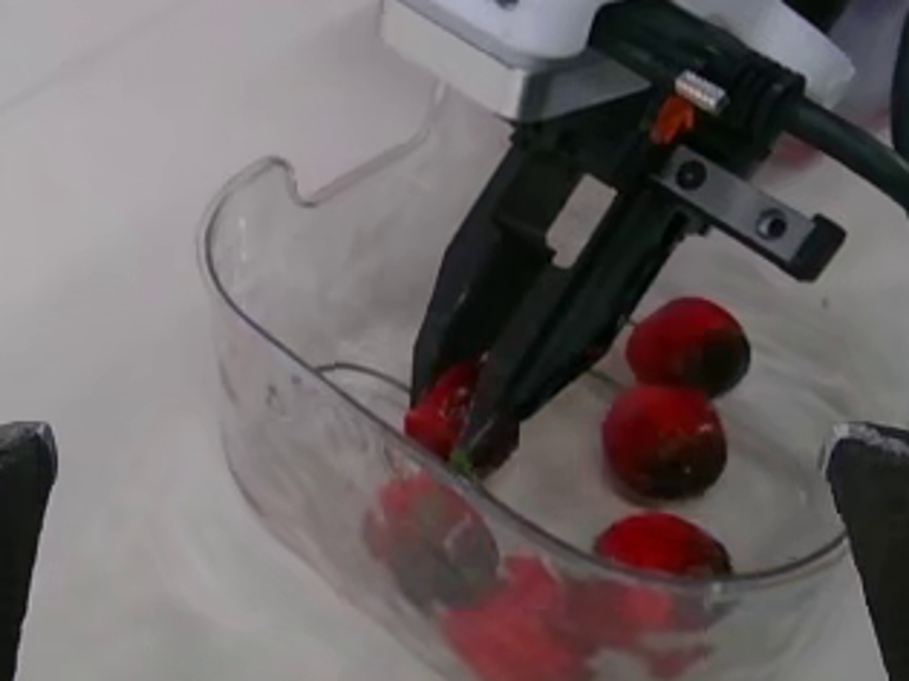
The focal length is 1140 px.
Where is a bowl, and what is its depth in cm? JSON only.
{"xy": [324, 330], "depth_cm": 31.1}
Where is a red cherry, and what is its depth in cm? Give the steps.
Pixel: (665, 434)
Endpoints: (604, 442), (725, 442)
Span in the image = 725 − 604 = 121 px
Actual span ≈ 2.9 cm
Distance from the camera = focal length × actual span ÷ span in the image = 1140 × 2.9 ÷ 121 = 27.3 cm
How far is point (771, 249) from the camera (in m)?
0.205
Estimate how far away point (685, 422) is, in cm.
27.0
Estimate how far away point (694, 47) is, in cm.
19.2
